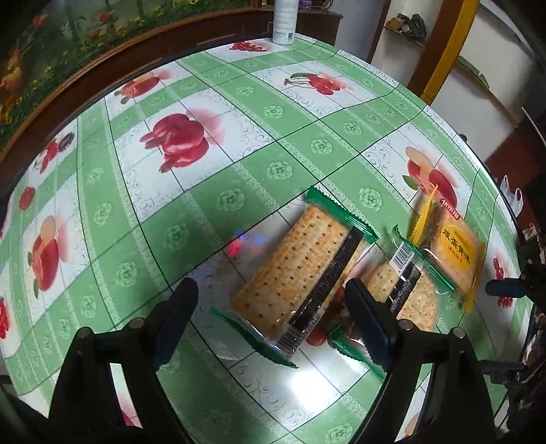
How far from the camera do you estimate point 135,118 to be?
19.6 centimetres

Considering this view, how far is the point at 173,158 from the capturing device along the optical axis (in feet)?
0.562

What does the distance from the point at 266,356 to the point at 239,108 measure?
23.0 centimetres

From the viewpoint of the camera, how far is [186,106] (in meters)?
0.203

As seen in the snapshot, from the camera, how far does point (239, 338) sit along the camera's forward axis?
0.385ft

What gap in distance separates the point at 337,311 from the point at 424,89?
4.039ft

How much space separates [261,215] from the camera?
0.152 m

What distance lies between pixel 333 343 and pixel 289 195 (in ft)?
0.359

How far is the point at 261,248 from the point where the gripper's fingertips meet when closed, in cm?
2.3

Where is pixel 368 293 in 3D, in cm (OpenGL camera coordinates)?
(4.8, -3.3, -9.2)

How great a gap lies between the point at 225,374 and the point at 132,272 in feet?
0.320

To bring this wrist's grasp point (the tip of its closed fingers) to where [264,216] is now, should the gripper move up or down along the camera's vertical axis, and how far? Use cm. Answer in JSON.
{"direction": "up", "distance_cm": 4.2}

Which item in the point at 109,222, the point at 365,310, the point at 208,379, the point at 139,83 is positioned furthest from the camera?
the point at 139,83

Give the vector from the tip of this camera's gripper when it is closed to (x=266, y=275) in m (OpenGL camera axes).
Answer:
(-0.002, 0.005, 0.006)

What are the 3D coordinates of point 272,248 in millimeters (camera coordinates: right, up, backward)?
(1, -16, -142)

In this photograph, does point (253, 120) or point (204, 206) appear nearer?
point (204, 206)

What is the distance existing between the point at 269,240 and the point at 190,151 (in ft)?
0.363

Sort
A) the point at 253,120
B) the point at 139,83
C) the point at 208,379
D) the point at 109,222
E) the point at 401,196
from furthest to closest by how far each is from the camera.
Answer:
the point at 139,83, the point at 253,120, the point at 401,196, the point at 109,222, the point at 208,379

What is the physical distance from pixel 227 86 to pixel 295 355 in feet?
0.948

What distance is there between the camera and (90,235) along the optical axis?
0.448ft

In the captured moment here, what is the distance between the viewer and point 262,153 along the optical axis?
0.177 m

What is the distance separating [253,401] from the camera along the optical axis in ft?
0.328

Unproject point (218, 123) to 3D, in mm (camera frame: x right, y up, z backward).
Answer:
(-53, 104, -190)

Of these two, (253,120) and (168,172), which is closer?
(168,172)

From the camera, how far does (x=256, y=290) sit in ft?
0.396

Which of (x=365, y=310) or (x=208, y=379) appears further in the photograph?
(x=208, y=379)

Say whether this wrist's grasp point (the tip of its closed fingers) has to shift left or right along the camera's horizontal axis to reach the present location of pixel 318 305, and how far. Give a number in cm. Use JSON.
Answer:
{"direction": "right", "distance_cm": 2.9}
